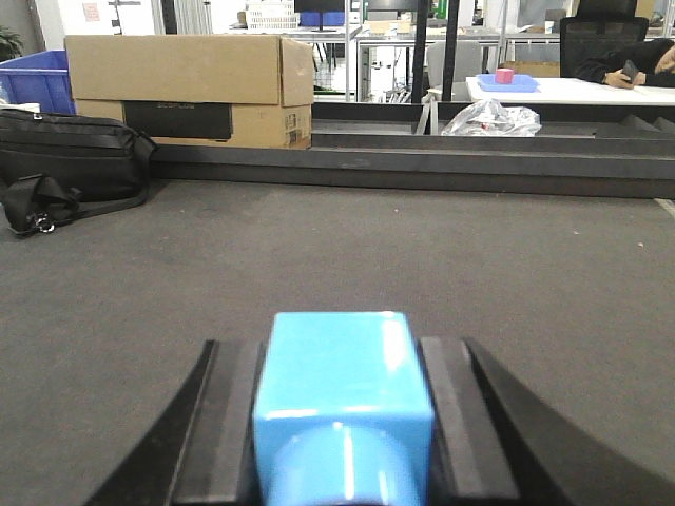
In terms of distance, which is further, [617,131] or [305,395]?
[617,131]

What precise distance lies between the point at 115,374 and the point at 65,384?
4.8cm

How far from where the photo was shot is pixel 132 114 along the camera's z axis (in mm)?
1090

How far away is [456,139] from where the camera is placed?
1194 mm

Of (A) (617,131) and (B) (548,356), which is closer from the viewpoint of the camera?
(B) (548,356)

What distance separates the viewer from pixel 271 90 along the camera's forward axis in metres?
1.02

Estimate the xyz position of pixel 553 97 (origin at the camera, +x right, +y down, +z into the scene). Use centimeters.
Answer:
(77.2, -49.7, 189.2)

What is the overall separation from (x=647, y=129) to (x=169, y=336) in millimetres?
1579

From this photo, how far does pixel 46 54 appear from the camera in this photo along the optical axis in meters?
1.92

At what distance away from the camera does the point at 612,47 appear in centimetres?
259.1

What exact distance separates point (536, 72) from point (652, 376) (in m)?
2.92

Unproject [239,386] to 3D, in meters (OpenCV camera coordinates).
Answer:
(-0.020, 0.030, 0.105)

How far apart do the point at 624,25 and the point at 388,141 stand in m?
2.02

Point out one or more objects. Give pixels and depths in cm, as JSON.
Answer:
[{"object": "light blue block", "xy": [340, 369], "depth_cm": 9.2}, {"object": "conveyor", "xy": [422, 254], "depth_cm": 79.1}, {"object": "blue bin", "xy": [37, 77], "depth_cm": 166.1}]

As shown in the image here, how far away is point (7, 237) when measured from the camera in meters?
0.88

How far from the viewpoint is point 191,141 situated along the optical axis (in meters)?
1.09

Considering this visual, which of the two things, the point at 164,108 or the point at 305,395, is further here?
the point at 164,108

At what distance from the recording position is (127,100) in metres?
1.08
